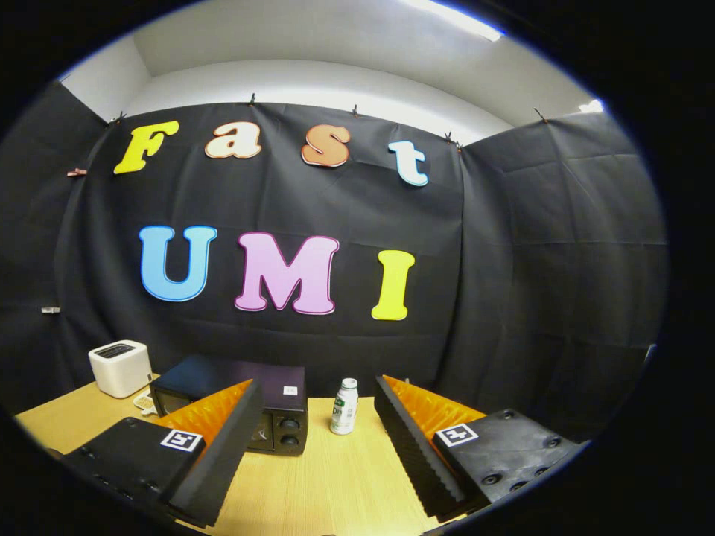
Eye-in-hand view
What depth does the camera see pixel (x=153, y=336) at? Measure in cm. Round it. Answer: About 63 centimeters from the camera.
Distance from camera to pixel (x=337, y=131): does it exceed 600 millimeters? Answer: yes
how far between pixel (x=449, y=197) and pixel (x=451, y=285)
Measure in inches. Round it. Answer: It's about 19 inches.
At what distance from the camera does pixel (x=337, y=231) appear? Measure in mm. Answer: Around 901 millimeters.
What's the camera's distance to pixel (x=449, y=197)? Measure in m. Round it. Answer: I'd estimate 1.12 meters.
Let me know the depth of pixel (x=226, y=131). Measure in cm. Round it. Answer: I'd estimate 78 centimeters.
